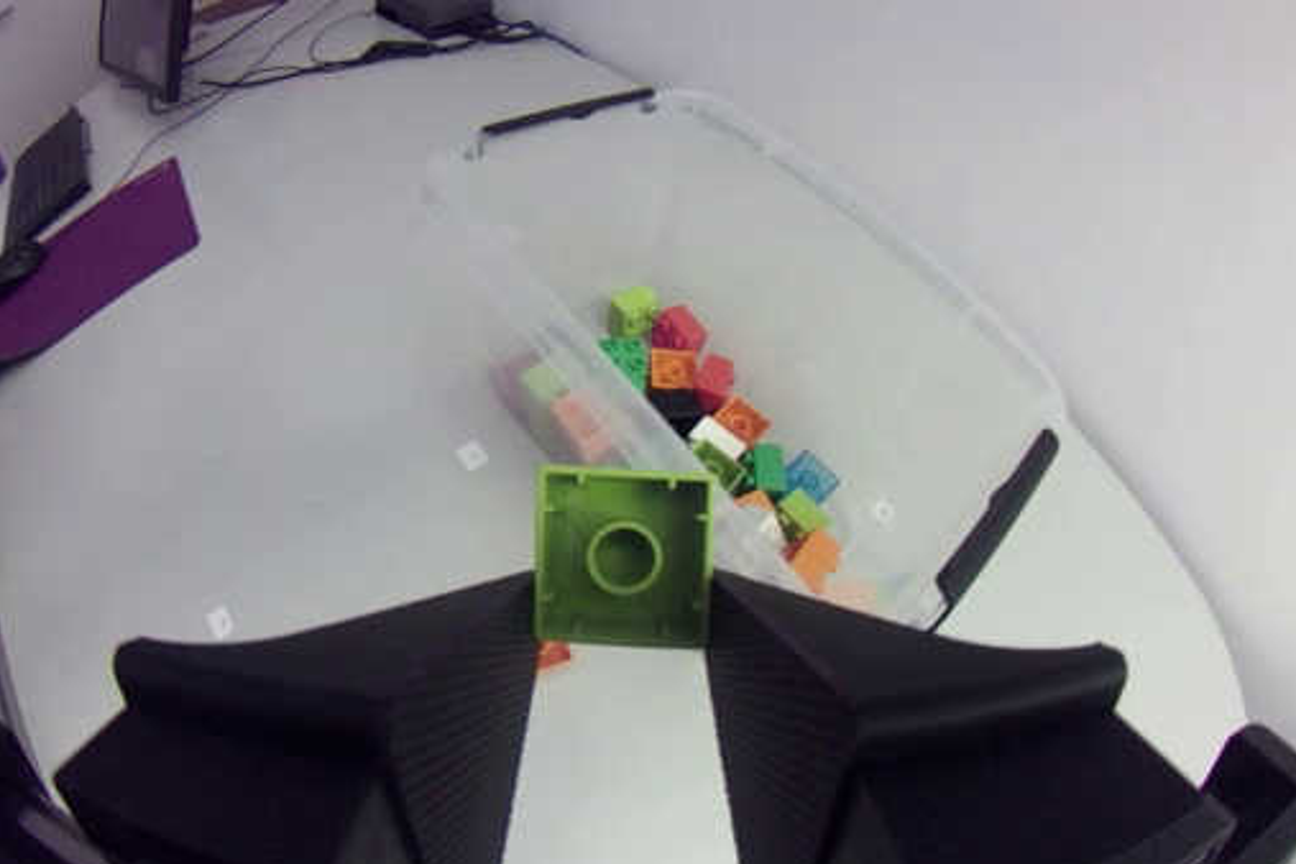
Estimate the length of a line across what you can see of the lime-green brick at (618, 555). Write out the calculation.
True span ≈ 3.0 cm
Edge pixels: (538, 553), (709, 559)
Span in pixels = √((709 - 538)² + (559 - 553)²) = 171 px
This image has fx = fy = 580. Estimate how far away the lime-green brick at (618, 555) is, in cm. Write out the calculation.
Depth = focal length × true span / span in pixels = 580 × 3.0 / 171 = 10.2 cm
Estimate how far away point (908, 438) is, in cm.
30.0
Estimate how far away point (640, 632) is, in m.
0.101
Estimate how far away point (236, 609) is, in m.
0.283
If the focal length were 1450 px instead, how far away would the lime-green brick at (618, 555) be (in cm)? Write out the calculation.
Depth = focal length × true span / span in pixels = 1450 × 3.0 / 171 = 25.4 cm
